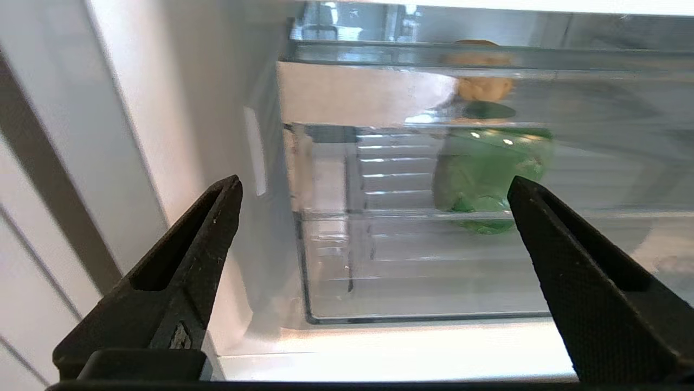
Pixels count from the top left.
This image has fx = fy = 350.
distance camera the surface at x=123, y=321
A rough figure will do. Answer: approximately 0.07 meters
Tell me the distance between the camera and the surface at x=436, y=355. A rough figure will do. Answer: approximately 0.19 meters
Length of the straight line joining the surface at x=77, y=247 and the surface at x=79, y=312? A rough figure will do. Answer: approximately 0.05 meters
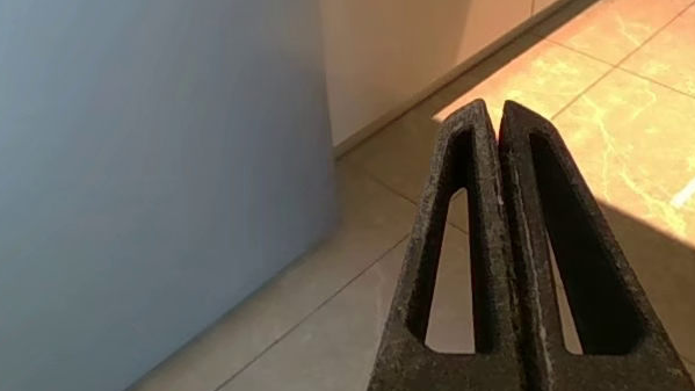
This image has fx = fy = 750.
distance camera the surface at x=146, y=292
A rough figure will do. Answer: approximately 0.93 meters
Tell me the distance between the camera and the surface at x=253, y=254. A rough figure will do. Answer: approximately 1.05 meters
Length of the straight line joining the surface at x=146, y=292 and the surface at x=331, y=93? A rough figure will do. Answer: approximately 0.40 meters
